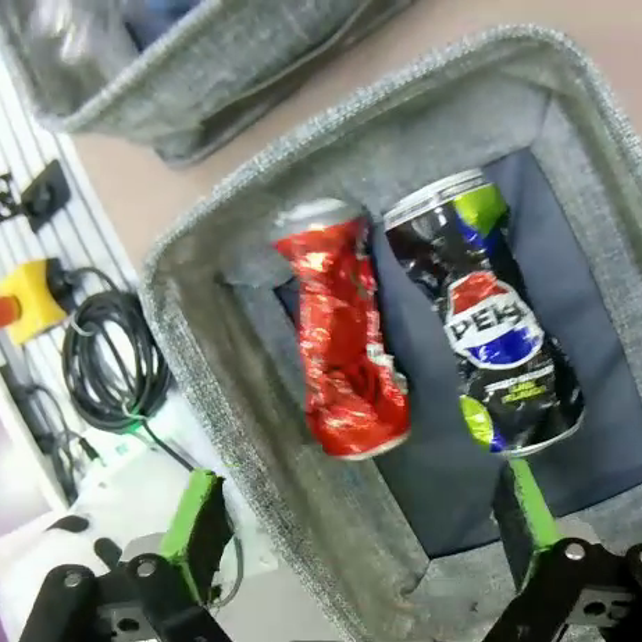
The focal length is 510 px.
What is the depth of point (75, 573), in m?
0.09
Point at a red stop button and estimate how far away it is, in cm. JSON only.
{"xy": [2, 310], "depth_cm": 45.2}
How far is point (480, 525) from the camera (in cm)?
29.2
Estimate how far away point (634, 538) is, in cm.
24.6
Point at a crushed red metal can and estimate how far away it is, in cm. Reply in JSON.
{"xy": [341, 350], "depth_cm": 25.7}
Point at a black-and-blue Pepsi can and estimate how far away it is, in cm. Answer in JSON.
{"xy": [489, 330], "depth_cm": 21.7}
